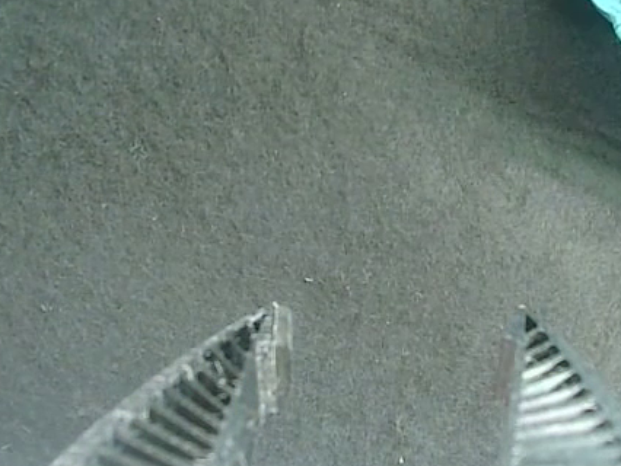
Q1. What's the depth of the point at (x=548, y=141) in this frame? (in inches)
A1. Maybe 8.8 inches.

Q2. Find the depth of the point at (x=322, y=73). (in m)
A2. Depth: 0.212 meters.

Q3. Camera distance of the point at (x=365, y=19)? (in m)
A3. 0.215 meters or so.

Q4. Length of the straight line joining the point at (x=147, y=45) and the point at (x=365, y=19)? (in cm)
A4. Roughly 7.0 centimeters.

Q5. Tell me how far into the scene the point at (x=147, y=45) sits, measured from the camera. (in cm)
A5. The point at (x=147, y=45) sits about 20.4 centimeters away.

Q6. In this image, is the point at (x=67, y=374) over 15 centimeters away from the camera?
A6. Yes

